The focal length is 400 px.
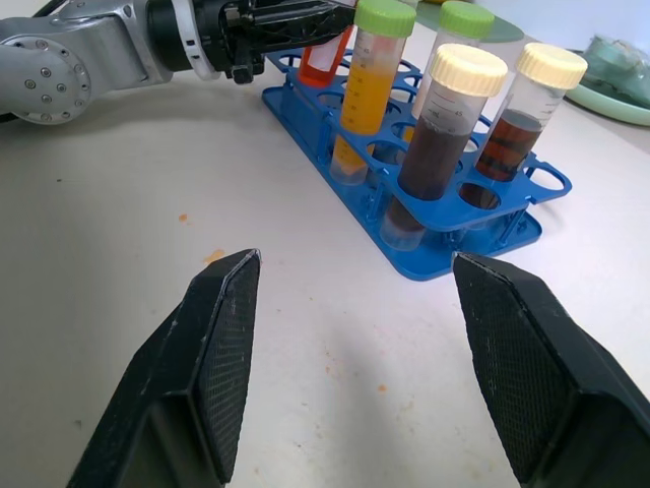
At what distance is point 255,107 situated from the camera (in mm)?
347

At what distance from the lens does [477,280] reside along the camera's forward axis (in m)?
0.090

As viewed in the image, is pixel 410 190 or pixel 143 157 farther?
pixel 143 157

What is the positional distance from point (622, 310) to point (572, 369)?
23.1 centimetres

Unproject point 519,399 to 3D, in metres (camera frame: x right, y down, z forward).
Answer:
(0.035, 0.027, 0.070)

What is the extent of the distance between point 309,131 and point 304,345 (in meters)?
0.168

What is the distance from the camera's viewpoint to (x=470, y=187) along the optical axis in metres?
0.246

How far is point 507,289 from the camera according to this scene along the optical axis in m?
0.076

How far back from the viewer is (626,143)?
422 mm

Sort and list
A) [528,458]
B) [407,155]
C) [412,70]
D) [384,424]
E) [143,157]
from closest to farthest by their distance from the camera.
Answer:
[528,458]
[384,424]
[407,155]
[143,157]
[412,70]

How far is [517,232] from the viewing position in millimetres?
273

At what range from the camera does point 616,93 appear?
461 mm

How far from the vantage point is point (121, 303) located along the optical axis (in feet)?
0.626

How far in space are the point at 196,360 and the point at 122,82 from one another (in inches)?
10.67

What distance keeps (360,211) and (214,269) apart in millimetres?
183

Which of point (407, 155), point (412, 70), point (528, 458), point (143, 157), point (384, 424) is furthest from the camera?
point (412, 70)

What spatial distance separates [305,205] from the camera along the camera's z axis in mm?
265

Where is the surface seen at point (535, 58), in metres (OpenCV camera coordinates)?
(0.110, -0.095, 0.203)

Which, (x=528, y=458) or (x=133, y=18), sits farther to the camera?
(x=133, y=18)

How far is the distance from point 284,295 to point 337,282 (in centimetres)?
3.1

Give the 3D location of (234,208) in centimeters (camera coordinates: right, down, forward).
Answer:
(-5.4, -2.2, 25.2)

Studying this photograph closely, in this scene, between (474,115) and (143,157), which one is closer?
(474,115)

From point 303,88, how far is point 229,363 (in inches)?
10.07
